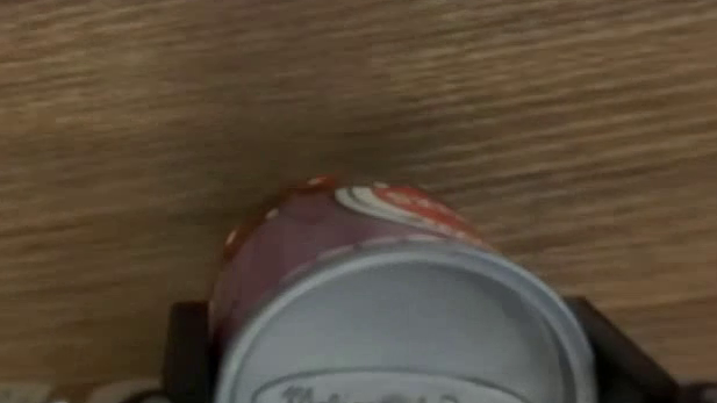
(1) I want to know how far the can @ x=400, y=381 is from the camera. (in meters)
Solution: About 0.143 m
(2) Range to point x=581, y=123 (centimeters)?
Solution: About 23.0 cm
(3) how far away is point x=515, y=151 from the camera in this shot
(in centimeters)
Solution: About 23.0 cm
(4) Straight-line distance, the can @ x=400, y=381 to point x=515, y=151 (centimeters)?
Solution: About 10.2 cm
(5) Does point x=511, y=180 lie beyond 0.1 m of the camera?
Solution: Yes
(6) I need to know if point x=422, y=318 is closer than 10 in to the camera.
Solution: Yes
